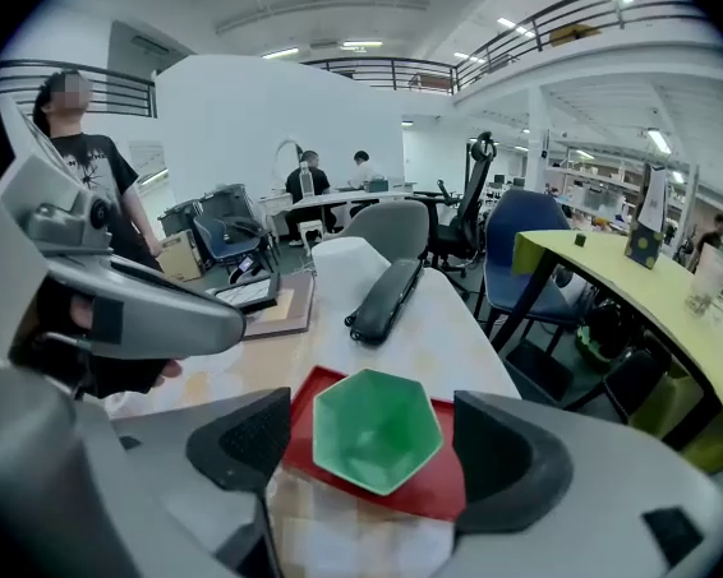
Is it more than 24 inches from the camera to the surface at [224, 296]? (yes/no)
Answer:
no
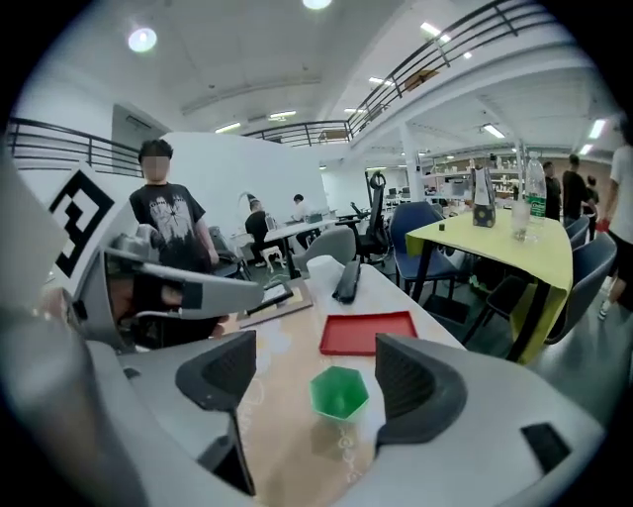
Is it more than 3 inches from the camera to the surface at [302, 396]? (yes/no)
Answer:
yes
